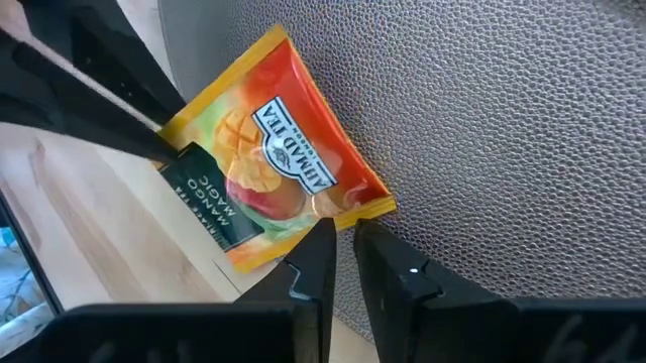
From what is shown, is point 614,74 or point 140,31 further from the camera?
point 140,31

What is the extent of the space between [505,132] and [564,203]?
21mm

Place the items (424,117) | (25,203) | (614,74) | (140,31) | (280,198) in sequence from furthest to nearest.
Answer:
1. (25,203)
2. (140,31)
3. (280,198)
4. (424,117)
5. (614,74)

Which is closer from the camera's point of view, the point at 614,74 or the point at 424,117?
the point at 614,74

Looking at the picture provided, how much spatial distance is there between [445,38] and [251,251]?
0.097 metres

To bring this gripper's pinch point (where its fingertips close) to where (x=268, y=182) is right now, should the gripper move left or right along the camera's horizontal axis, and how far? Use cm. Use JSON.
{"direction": "left", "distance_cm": 2.8}

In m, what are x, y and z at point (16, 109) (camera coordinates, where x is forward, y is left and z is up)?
(0.095, 0.088, 0.021)

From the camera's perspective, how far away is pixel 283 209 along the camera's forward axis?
11.4cm

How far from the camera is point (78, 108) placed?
10.3 centimetres

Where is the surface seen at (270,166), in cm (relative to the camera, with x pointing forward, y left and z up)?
(10.9, 1.7, 0.5)

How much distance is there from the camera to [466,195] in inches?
3.44

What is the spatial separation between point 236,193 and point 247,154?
0.64 inches

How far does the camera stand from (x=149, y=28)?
16.3 cm

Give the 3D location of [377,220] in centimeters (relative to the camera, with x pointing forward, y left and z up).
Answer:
(10.2, -1.8, -1.2)

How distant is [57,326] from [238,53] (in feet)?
0.383

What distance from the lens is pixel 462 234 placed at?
0.088 metres

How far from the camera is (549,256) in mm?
78

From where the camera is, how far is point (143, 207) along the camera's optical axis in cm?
17.4

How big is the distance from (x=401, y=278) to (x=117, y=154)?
18.2 cm

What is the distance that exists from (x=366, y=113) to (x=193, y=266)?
10.9cm

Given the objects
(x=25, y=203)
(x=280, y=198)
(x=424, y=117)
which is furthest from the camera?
(x=25, y=203)

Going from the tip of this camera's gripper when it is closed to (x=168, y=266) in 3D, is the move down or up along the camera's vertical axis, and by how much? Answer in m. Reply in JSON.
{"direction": "down", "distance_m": 0.025}

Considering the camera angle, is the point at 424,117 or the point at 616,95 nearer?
the point at 616,95

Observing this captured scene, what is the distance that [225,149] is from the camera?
11.3 centimetres

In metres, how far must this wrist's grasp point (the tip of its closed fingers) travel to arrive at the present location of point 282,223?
0.026

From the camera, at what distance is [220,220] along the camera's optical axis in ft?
0.411

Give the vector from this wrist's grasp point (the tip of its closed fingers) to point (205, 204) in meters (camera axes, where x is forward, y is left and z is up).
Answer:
(0.015, 0.054, 0.010)
